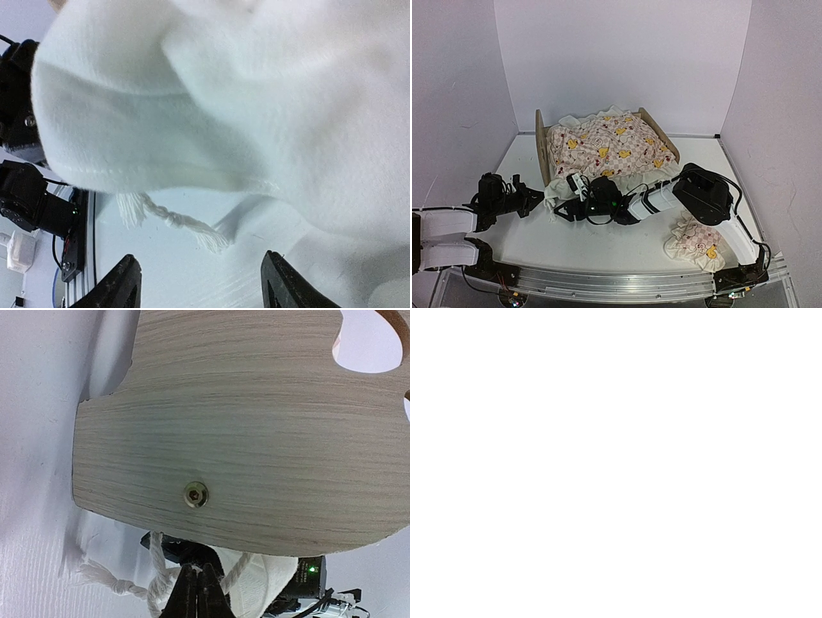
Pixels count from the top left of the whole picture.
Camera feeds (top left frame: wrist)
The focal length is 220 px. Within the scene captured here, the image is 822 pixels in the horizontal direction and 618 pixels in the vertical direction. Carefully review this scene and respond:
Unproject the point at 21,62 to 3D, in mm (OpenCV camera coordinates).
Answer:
(-110, -57, 96)

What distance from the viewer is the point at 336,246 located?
9.9 cm

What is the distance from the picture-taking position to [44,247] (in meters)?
0.434

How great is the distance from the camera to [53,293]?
0.269 m

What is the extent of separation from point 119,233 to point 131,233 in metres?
0.027

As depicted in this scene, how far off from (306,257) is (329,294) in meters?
0.027

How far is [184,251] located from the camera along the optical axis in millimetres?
170

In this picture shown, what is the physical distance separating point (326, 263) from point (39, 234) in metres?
0.716

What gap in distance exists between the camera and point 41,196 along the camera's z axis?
264 mm

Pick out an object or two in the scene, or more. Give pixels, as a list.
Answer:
- frayed cord (173,219)

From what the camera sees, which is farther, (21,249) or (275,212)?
(21,249)

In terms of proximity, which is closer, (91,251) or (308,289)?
(308,289)

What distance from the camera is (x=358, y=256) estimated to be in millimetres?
87

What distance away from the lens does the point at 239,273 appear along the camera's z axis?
0.426ft

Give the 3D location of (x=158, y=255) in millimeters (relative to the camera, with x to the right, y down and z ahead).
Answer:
(-39, 93, 187)

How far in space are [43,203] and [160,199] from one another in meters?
0.198

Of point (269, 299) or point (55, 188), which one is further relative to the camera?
point (55, 188)

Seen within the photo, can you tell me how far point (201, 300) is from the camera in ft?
0.445
